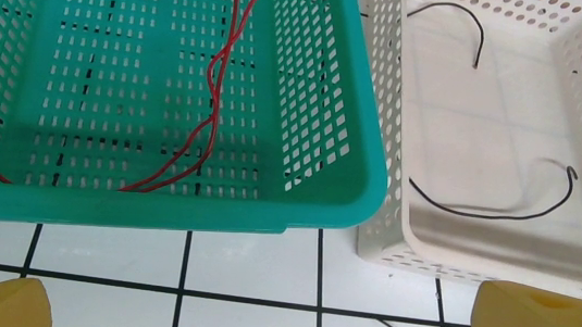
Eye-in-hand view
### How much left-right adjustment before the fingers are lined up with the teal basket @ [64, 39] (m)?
0.157 meters left, approximately.

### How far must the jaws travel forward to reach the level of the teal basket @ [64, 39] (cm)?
Estimated 27.9 centimeters.

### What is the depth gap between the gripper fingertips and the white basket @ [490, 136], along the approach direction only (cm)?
Approx. 31.1 centimeters.

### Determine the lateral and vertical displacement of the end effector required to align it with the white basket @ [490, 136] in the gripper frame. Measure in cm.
The gripper should go 22.7 centimeters right and 10.6 centimeters down.

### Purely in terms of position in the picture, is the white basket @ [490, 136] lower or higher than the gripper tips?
The white basket @ [490, 136] is higher in the picture.

